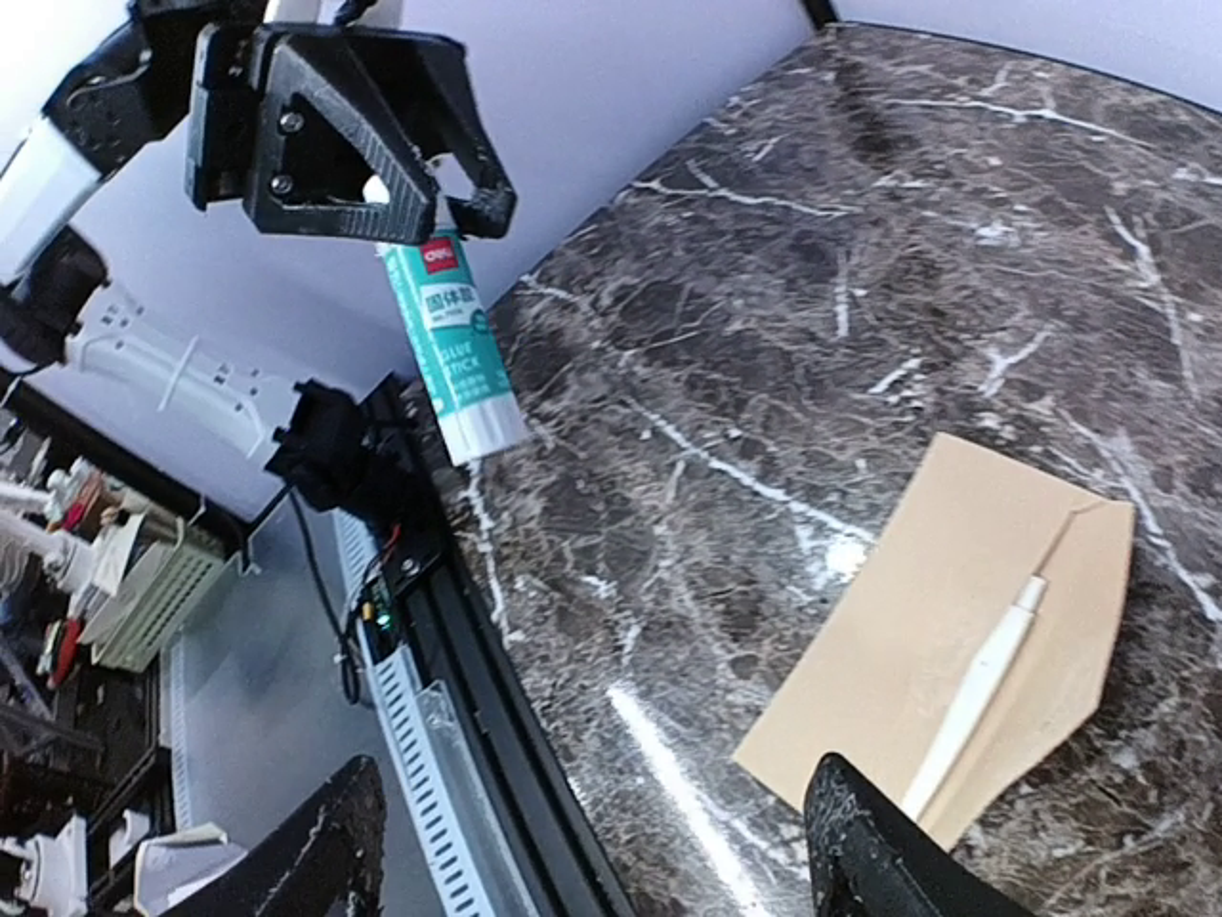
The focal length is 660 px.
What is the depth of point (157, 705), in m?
0.70
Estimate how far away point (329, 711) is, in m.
0.51
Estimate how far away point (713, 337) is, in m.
0.49
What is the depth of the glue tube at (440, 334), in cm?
17.9
